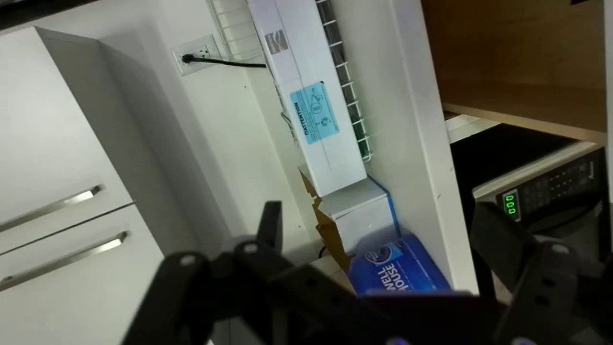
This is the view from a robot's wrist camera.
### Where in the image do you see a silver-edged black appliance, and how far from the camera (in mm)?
(551, 182), 611 millimetres

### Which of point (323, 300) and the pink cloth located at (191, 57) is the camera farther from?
There isn't a pink cloth in this view.

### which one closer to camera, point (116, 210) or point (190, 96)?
point (116, 210)

